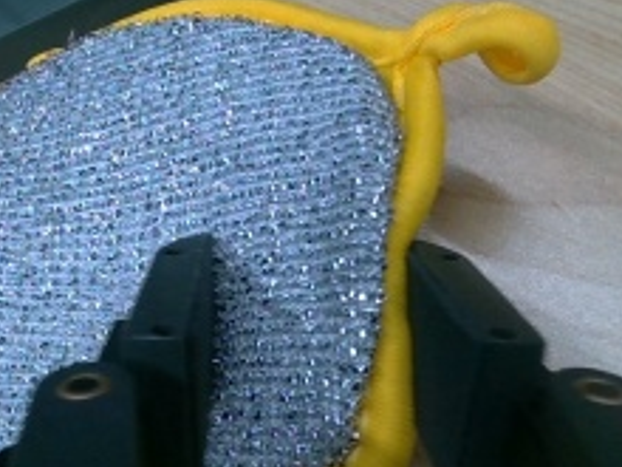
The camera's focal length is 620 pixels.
[request] Which one is deeper in the image, the surface at (303, 43) or the surface at (496, 185)?
[reply] surface at (496, 185)
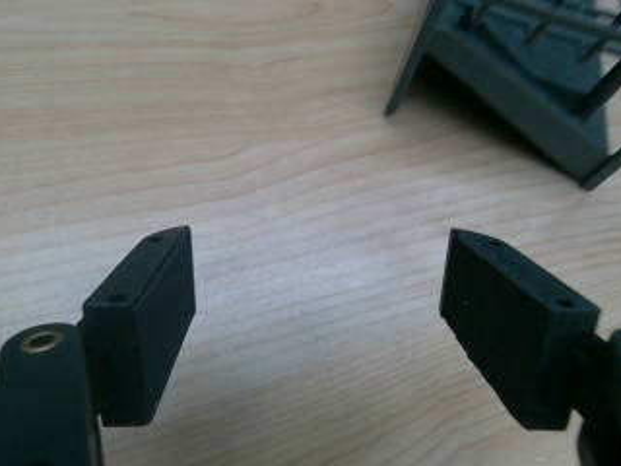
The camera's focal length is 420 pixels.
[request] Which one is deeper in the image, the surface at (385, 332) or the surface at (204, 393)?
[reply] surface at (385, 332)
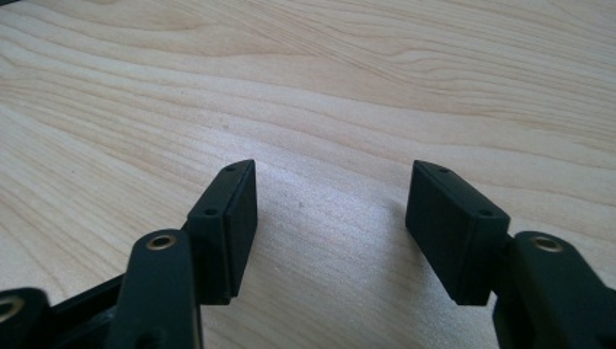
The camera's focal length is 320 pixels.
[request] Which one is deeper in the image, the surface at (443, 128) or the surface at (326, 39)?
[reply] surface at (326, 39)
